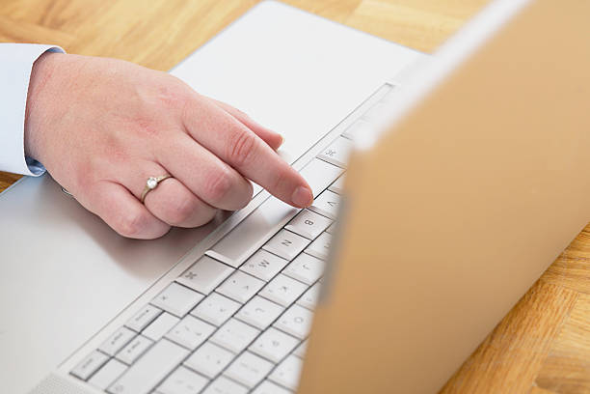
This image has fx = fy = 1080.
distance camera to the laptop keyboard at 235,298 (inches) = 23.2
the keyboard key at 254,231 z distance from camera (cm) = 63.3
